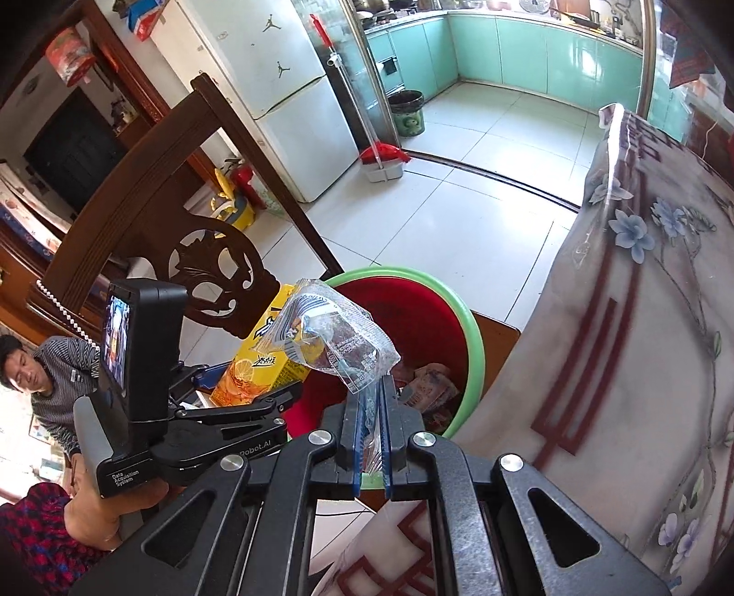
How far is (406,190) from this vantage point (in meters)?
1.352

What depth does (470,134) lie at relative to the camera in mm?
1459

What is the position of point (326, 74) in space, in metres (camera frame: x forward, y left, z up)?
(1.108, 0.221, 1.252)

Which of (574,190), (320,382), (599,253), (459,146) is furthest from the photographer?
(459,146)

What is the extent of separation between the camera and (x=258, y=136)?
1.122 meters

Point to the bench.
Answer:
(642, 330)

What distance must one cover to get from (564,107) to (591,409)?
2.565 metres

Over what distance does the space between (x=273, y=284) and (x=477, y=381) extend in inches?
15.54

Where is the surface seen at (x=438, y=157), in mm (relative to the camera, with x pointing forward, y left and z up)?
(1415, -406, 872)

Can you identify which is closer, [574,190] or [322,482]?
[322,482]

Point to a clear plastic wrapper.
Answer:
(335, 334)

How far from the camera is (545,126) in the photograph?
4.389ft

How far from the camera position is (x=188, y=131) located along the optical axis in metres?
0.288

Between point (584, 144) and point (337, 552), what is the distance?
246.9cm

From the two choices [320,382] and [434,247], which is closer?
[320,382]

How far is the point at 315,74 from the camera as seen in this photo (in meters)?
1.050

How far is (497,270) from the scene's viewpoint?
1.011m

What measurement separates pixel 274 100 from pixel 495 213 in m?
1.158

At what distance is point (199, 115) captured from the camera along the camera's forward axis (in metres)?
0.285
